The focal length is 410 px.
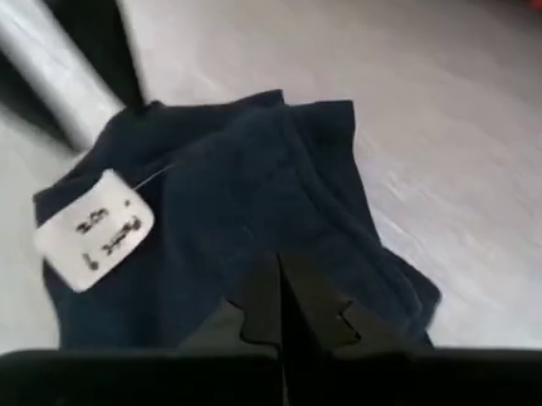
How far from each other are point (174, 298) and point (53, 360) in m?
0.165

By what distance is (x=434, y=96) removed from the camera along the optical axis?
263 mm

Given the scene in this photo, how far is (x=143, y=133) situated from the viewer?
21.4 centimetres

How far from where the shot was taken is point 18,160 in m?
0.243

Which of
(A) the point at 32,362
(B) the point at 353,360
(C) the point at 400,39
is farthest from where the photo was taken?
(C) the point at 400,39

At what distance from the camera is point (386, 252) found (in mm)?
206

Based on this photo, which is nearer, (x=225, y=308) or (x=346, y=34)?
(x=225, y=308)

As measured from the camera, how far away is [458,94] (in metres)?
0.264

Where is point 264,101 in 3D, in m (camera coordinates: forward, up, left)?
(0.237, 0.059, 0.004)

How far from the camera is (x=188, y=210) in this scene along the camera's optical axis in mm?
205

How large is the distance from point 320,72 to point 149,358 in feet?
0.864

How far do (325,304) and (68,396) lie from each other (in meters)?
0.047

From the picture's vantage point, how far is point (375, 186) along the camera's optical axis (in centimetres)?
23.4

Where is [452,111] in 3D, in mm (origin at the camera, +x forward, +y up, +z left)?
(258, 56, -110)

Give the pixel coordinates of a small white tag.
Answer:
(93, 230)

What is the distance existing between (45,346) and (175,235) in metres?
0.085

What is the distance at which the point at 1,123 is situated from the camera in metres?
0.256

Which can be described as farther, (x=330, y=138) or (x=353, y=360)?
(x=330, y=138)
